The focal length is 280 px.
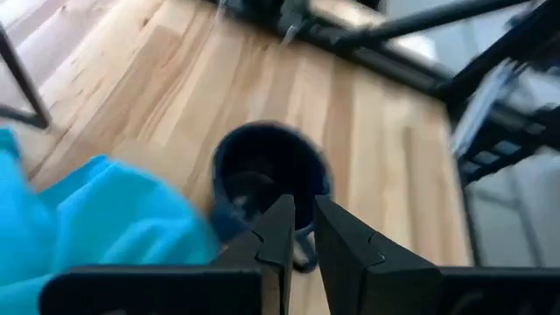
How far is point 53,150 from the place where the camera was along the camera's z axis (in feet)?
0.852

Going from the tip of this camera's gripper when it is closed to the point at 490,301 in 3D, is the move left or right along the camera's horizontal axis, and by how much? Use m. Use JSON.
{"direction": "right", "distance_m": 0.017}

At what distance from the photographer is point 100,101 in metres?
0.298

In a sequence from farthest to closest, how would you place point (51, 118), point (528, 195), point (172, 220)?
point (528, 195) → point (51, 118) → point (172, 220)

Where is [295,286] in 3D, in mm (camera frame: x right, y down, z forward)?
(13, 123, 275)

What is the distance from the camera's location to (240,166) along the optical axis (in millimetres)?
270

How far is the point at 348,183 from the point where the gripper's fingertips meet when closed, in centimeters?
25.8

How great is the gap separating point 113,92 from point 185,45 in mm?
118

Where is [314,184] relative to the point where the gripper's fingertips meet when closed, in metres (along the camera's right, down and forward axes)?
(0.018, 0.002, 0.141)

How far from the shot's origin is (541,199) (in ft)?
6.180

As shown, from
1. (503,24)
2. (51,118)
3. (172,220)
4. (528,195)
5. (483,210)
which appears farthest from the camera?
(528,195)

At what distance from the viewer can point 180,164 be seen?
0.967ft

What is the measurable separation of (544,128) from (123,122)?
71.6 centimetres

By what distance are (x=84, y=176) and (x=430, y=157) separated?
439mm

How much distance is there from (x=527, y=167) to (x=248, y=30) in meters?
2.402

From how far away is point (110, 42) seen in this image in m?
0.337

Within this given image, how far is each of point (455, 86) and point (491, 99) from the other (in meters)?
0.059

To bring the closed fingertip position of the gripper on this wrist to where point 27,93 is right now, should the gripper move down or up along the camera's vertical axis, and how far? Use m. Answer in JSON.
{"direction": "up", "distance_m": 0.073}

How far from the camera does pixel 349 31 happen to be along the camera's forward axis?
1.465ft

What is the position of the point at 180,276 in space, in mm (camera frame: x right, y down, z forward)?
(-12, 14, 35)

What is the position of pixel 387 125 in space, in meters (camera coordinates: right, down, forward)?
(0.160, -0.052, 0.432)

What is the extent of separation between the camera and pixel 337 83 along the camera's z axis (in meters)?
0.440

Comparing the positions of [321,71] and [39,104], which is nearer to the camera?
[39,104]

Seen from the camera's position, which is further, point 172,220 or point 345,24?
point 345,24

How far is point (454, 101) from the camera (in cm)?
49.1

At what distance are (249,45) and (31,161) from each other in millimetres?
294

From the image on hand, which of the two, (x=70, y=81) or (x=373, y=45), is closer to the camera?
(x=70, y=81)
